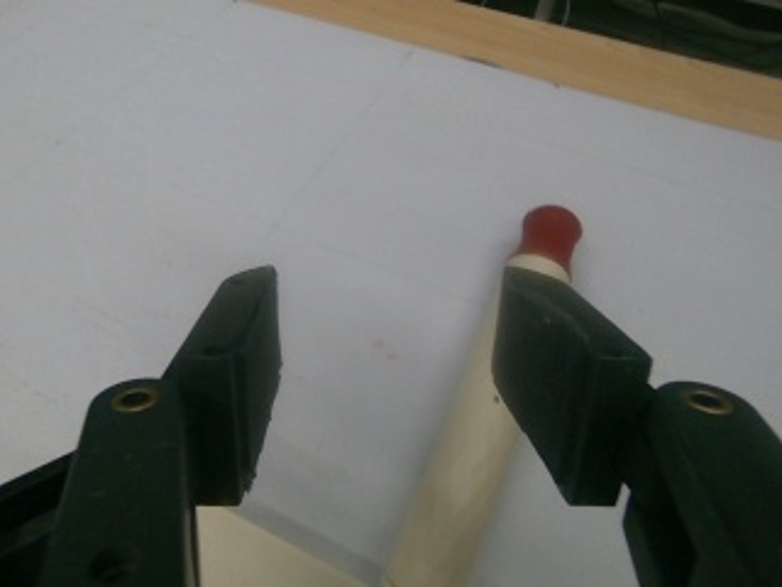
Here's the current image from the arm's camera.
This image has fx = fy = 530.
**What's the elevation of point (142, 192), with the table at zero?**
0.0 cm

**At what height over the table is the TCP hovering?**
6.7 cm

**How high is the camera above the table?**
16.2 cm

